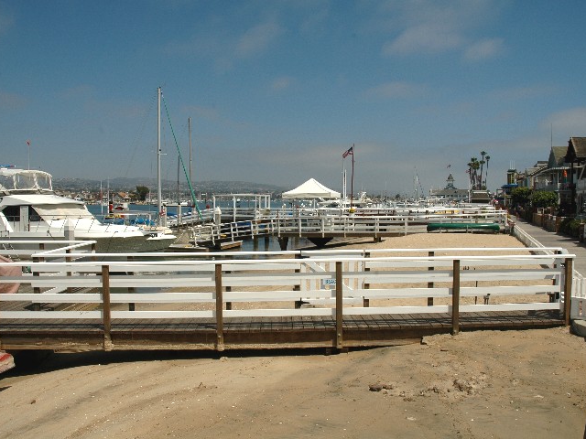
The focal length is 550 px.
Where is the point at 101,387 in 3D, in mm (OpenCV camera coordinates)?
(-2481, 2174, 7192)

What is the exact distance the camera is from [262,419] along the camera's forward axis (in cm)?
566

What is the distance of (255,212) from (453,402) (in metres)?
32.9

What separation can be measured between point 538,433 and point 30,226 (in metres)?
24.4

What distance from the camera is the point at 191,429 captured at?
5.52 meters

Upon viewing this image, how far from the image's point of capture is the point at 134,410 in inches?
245

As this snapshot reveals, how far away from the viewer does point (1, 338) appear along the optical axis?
8169mm

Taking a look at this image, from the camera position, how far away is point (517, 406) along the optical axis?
542 cm

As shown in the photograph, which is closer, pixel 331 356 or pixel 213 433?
pixel 213 433

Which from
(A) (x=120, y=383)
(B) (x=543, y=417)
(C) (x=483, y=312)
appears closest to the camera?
(B) (x=543, y=417)

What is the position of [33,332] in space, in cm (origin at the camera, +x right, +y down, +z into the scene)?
(-378, 165, 810)

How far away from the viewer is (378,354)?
7680mm

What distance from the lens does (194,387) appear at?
6.79 metres

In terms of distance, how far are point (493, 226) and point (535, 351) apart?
85.1 ft

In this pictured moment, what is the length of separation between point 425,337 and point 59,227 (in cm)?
2128

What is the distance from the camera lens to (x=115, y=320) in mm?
8557

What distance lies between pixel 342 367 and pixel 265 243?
28007 millimetres

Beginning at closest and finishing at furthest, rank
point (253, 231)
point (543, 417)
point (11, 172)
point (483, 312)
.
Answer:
point (543, 417), point (483, 312), point (11, 172), point (253, 231)

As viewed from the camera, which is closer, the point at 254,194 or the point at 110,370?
the point at 110,370

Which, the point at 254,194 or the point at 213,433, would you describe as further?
the point at 254,194

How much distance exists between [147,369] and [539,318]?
5.75 m

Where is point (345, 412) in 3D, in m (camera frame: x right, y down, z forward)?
(0.54, 1.97, 5.63)

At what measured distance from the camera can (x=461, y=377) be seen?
6.26m
